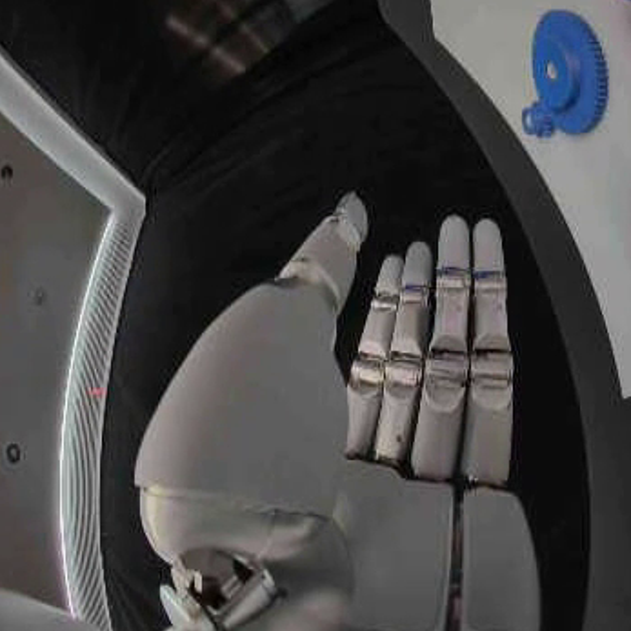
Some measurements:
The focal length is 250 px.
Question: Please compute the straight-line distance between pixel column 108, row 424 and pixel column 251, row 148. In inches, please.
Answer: 60.9 in.

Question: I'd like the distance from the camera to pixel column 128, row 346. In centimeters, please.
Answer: 118.7 cm.

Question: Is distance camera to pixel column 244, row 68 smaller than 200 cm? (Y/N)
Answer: Y.

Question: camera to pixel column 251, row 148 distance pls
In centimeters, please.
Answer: 104.8 cm.

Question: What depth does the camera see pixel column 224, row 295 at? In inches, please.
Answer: 34.7 in.

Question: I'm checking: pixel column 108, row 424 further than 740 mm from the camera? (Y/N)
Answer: Y.

